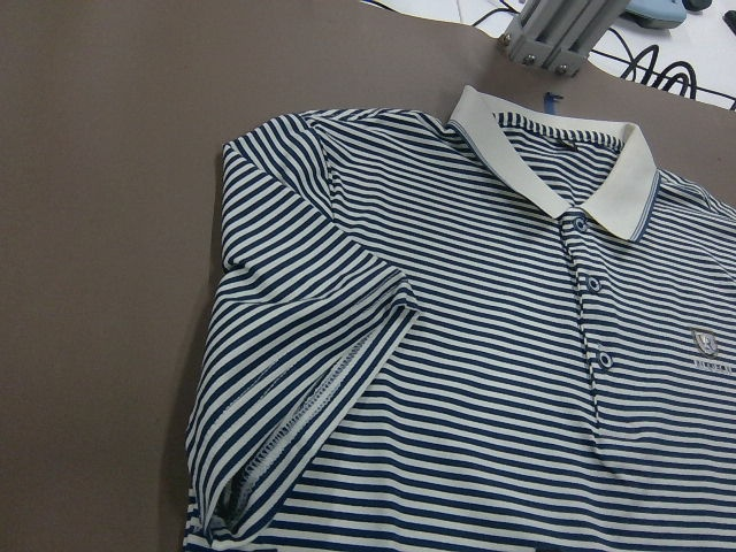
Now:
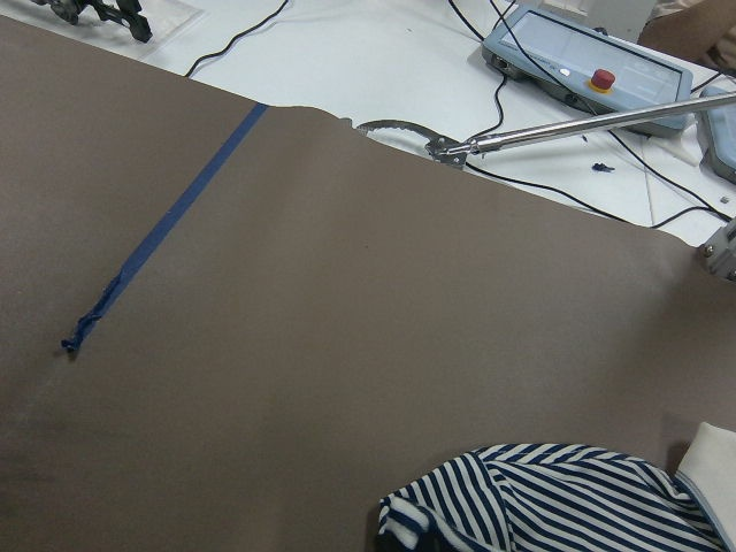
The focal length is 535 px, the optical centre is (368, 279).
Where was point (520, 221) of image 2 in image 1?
[337, 27]
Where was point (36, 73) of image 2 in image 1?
out of view
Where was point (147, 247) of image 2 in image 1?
out of view
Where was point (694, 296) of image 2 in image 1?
[497, 82]
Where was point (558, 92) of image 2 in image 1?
out of view
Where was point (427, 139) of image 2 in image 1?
out of view
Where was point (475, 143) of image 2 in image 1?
out of view
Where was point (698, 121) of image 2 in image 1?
out of view
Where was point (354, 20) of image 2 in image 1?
out of view
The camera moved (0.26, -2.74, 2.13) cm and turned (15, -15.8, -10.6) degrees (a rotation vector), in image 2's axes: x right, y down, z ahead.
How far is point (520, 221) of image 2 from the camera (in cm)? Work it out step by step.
In image 1: (337, 27)
Lens distortion: small
Without the rotation = (337, 27) rotated by (-15, 15.8, 10.6) degrees = (515, 189)
Shift in y = 189 - 221 = -32 px
Pixels from centre = 189 - 279 = -90 px
Depth = (focal length * move down - pixels from centre * move ahead) / shift = (535 * (-2.74) - (-90) * 2.13) / (-32) = (-1465.9 - (-191.7)) / (-32) = -1274.2 / (-32) = 39.8 cm
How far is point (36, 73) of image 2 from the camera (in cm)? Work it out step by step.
In image 1: out of view, so can't triangulate
Depth by eye ~ 40.1 cm
